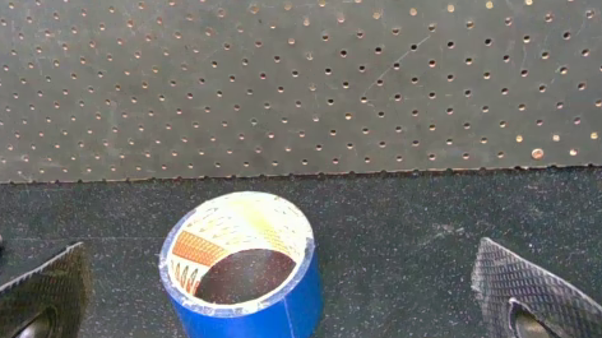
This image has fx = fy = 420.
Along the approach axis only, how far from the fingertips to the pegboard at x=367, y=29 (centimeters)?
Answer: around 22.3 cm
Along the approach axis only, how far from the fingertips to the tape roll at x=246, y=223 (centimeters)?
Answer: around 14.6 cm
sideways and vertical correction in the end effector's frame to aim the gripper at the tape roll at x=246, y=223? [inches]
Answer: left: 1.1 in, down: 5.0 in
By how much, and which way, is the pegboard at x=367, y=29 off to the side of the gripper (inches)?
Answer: right: 2.3 in
